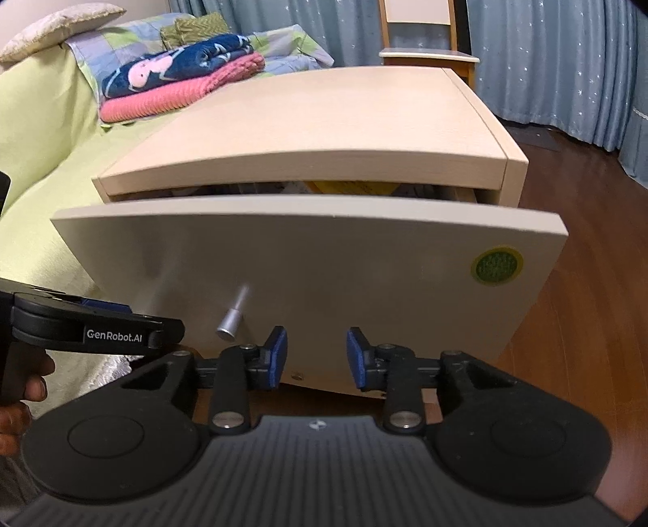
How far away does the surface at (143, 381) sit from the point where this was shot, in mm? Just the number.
73
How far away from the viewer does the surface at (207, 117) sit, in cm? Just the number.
32.6
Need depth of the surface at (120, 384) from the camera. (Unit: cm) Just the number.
6.6
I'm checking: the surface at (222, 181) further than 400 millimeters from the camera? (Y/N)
N
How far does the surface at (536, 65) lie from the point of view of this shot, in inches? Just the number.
36.4
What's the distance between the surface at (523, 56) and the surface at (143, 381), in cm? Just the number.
165.8
